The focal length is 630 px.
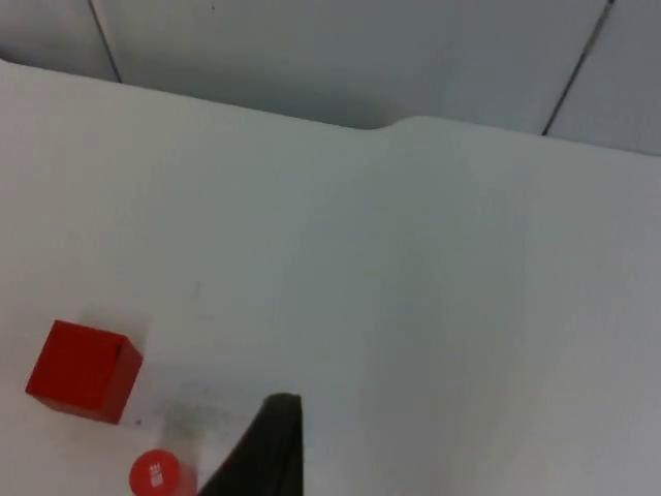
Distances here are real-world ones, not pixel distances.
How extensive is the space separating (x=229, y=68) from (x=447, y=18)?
0.205 meters

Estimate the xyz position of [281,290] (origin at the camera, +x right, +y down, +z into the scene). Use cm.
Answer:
(-3.7, 2.0, 48.6)

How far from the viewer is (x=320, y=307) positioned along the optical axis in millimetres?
481

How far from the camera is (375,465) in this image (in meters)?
0.430

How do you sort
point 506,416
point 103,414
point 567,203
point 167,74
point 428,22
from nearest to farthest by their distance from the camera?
point 103,414 → point 506,416 → point 428,22 → point 567,203 → point 167,74

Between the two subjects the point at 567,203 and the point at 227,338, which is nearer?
the point at 227,338

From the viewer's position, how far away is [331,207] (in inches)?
20.57

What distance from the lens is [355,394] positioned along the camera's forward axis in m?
0.452

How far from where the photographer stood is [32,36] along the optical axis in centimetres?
58.6

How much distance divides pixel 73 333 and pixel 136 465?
0.100 m

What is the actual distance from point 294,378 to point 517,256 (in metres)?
0.205

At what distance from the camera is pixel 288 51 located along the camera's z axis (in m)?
0.539

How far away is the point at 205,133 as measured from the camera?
1.806ft

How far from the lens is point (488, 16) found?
46.3 cm

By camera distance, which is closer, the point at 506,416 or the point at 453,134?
the point at 506,416

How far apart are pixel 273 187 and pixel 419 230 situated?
0.419 feet

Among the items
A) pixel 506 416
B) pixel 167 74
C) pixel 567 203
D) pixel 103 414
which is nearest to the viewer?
pixel 103 414

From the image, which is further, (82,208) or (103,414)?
(82,208)

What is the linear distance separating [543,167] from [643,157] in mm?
91

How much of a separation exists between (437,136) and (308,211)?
0.139m

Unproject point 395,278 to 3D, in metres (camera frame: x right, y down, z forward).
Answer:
(0.052, 0.010, 0.495)

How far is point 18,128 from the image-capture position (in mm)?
544

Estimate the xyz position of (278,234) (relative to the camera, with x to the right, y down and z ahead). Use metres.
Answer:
(-0.041, -0.026, 0.509)
